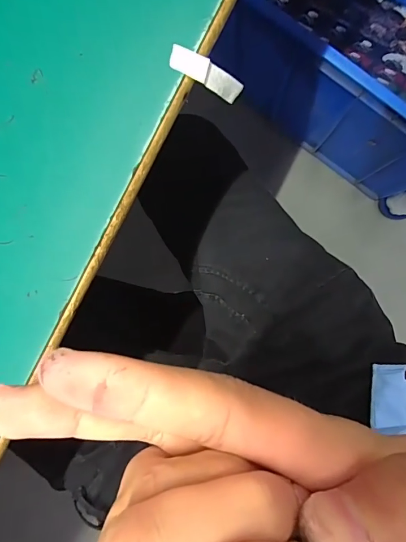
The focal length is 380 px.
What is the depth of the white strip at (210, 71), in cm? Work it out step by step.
Edge pixels: (171, 51), (239, 93)
Real size ≈ 4.5 cm
Size in pixels = √((239 - 171)² + (93 - 51)²) = 80 px
Depth = focal length · real size / size in pixels = 380 · 4.5 / 80 = 21.4 cm
